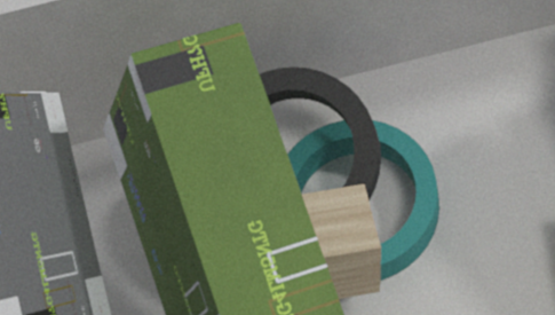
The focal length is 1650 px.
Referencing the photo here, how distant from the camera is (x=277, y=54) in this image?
1.030m

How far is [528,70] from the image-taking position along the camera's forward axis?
41.50 inches

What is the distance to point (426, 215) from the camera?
99.4 centimetres

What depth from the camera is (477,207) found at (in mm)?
1018

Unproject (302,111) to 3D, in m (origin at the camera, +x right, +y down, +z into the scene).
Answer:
(0.016, -0.030, 1.065)

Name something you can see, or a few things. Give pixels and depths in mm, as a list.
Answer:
- block (347, 238): 920 mm

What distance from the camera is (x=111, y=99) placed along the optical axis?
103.8cm

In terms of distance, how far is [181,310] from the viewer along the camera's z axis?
901 millimetres

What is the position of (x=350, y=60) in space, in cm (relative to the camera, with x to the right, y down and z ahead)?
(4.7, -6.2, 105.4)

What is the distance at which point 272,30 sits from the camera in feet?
3.295

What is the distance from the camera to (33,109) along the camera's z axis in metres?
0.836
